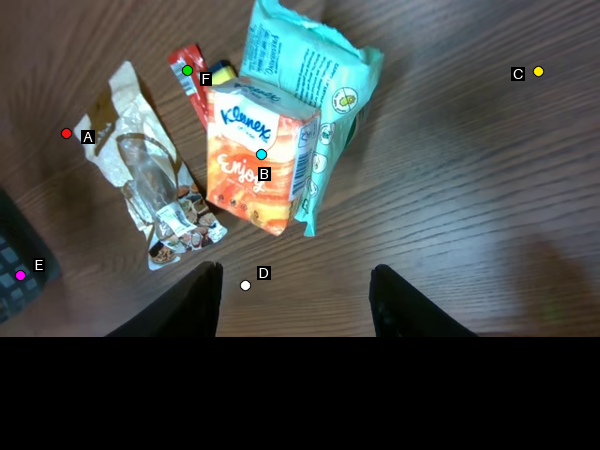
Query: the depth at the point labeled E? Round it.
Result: 52 centimeters.
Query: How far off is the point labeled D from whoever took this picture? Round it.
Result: 39 centimeters.
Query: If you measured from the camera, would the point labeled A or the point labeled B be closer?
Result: The point labeled B.
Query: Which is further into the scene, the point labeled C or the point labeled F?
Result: The point labeled F.
